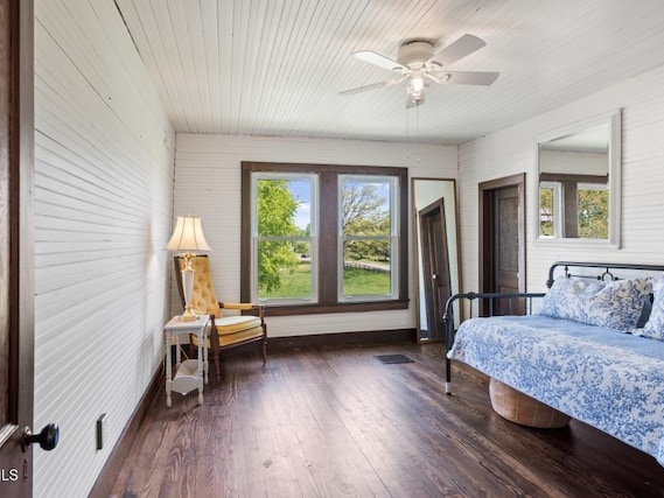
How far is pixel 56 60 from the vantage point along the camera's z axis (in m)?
1.43

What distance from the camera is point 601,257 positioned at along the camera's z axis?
11.8 ft

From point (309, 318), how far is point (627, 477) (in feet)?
11.3

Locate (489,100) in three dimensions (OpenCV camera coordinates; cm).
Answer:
(143, -135, 382)

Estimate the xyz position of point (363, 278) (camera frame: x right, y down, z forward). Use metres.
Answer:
(0.41, 0.38, 5.42)

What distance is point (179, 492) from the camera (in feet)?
6.95

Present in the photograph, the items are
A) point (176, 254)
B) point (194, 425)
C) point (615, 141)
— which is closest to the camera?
point (194, 425)

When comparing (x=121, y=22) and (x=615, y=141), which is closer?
(x=121, y=22)

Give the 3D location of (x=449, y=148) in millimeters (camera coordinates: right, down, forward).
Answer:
(1562, -1331, 5571)

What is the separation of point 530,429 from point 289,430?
164cm

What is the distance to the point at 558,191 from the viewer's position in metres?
3.99

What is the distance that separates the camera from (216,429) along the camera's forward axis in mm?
2826

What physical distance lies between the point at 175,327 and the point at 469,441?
7.46 feet

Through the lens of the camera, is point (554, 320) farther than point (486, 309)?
No

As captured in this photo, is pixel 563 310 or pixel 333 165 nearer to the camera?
pixel 563 310

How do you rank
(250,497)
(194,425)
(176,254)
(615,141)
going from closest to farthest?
(250,497) < (194,425) < (615,141) < (176,254)

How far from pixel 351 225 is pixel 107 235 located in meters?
3.51

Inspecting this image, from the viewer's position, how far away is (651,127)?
10.4 feet

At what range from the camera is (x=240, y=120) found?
14.5 feet

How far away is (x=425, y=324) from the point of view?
214 inches

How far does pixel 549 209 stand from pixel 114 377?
12.9ft

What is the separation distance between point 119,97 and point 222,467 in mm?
2164

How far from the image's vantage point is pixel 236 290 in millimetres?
4951
